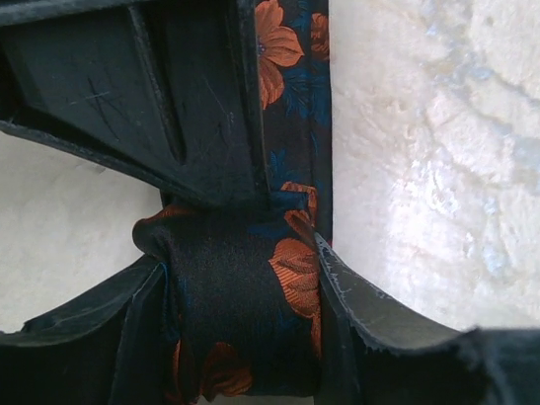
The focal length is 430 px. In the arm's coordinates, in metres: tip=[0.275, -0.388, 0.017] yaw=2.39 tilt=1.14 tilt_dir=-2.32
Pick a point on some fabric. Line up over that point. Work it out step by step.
Fabric: pixel (236, 254)
Where the gripper would land: (248, 240)
Error right in the picture ≈ -0.002 m
Error up in the picture ≈ -0.008 m
Picture right, in the arm's axes = (cos(yaw), sin(yaw)) = (cos(2.39), sin(2.39)) = (-0.731, 0.683)
Picture up, in the arm's axes = (-sin(yaw), cos(yaw)) = (-0.683, -0.731)
Move = error right × picture right + error up × picture up = -0.002 × (-0.731, 0.683) + (-0.008) × (-0.683, -0.731) = (0.007, 0.004) m
New position = tip + move = (0.275, -0.388) + (0.007, 0.004) = (0.282, -0.384) m
Length of the move = √(0.007² + 0.004²) = 0.008 m
Already lined up (within 0.02 m)? 0.008 < 0.02, so yes
